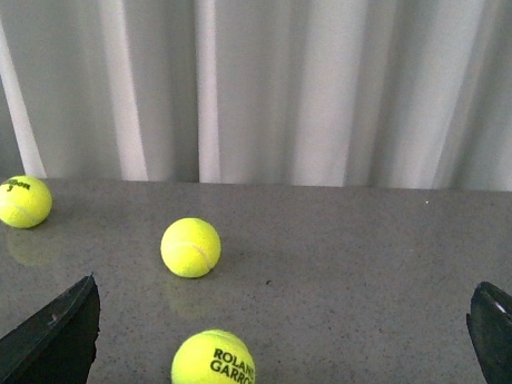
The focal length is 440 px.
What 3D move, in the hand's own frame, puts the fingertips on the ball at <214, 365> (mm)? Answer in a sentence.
Measured from the fingertips in the gripper frame, the ball at <214, 365> lies 29 millimeters to the left, 210 millimeters down and 147 millimeters forward.
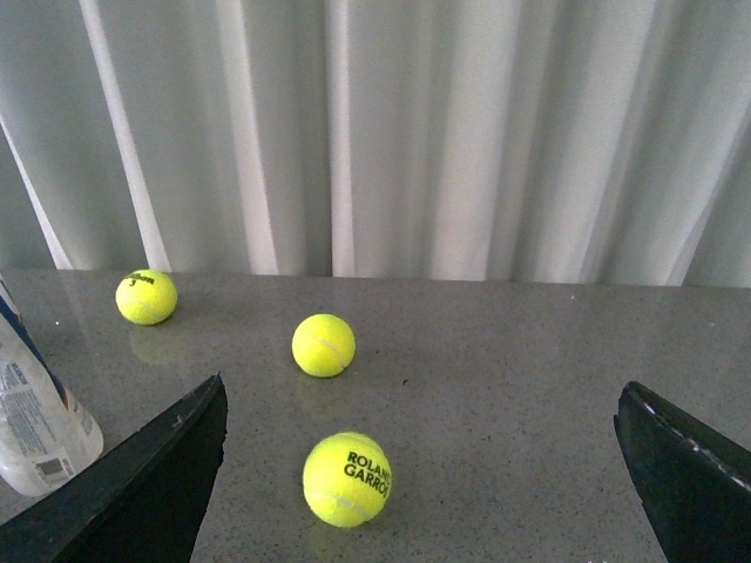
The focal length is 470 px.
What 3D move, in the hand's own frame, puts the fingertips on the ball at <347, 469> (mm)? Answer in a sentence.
Measured from the fingertips in the gripper frame, the ball at <347, 469> lies 29 millimeters to the left, 210 millimeters down and 147 millimeters forward.
